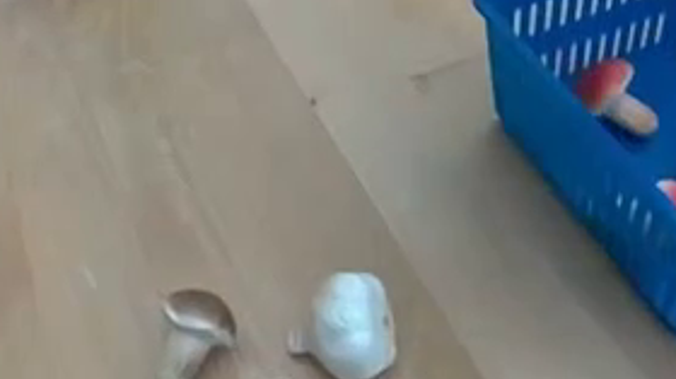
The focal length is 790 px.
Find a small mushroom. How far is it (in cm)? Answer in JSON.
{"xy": [199, 315], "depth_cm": 27.6}
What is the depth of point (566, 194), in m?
0.297
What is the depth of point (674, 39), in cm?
33.6
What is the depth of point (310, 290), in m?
0.299
